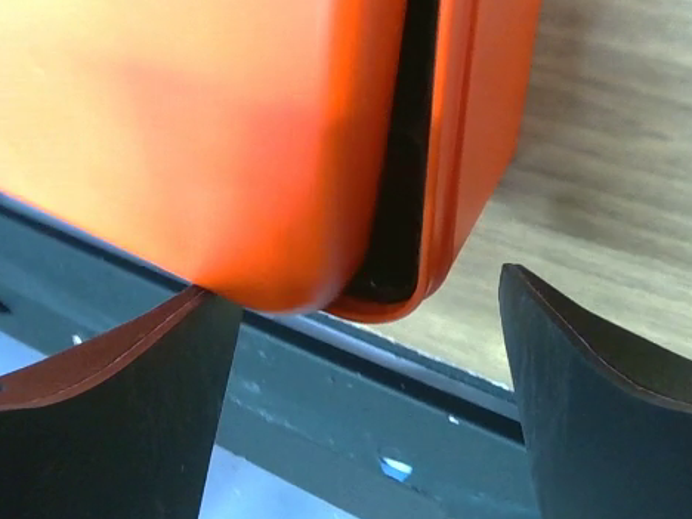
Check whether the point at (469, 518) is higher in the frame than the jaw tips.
no
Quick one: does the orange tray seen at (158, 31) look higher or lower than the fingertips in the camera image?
higher
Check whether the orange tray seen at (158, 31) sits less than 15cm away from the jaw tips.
yes
